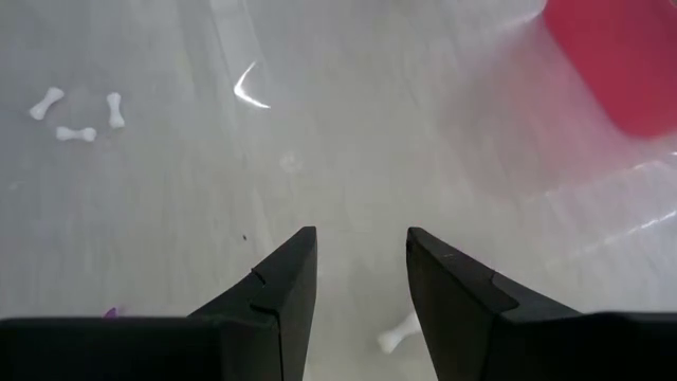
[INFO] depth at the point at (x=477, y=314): 7 cm
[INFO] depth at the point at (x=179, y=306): 19 cm
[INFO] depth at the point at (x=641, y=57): 17 cm
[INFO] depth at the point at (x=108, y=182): 21 cm
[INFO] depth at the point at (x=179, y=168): 21 cm
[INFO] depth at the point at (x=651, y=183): 19 cm
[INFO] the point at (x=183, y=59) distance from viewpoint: 24 cm
